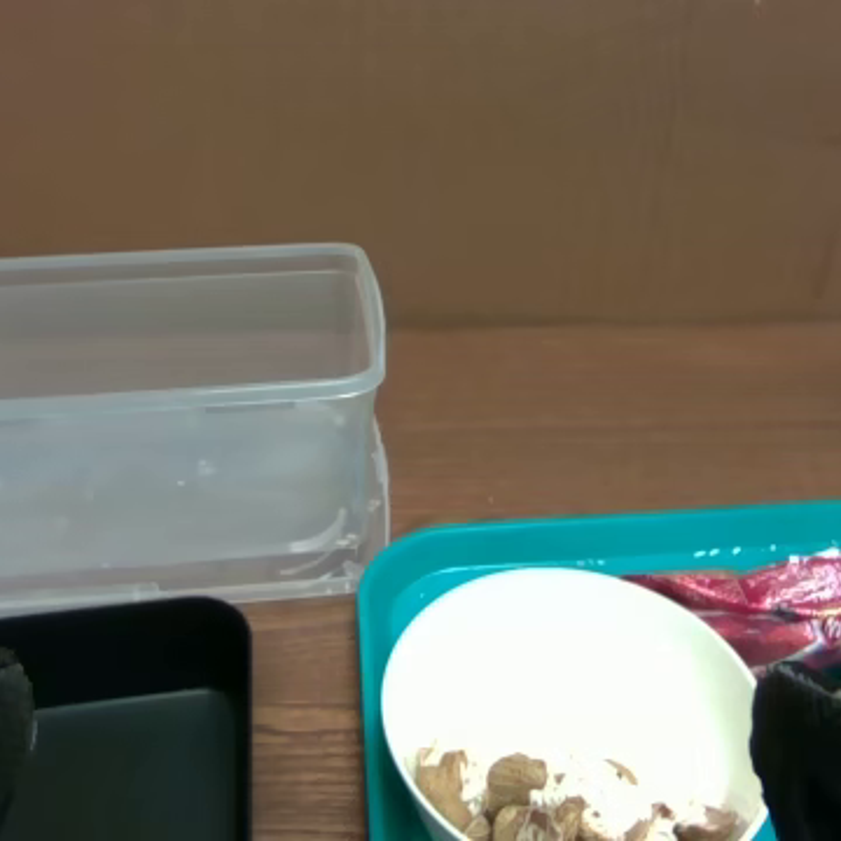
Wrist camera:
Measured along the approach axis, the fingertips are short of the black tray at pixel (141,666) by 15cm.
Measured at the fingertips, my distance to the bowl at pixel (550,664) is 20cm.
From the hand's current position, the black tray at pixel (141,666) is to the left.
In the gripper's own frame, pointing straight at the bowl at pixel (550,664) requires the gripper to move down.
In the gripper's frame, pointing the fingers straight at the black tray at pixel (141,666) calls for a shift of 10cm to the left and 14cm down.
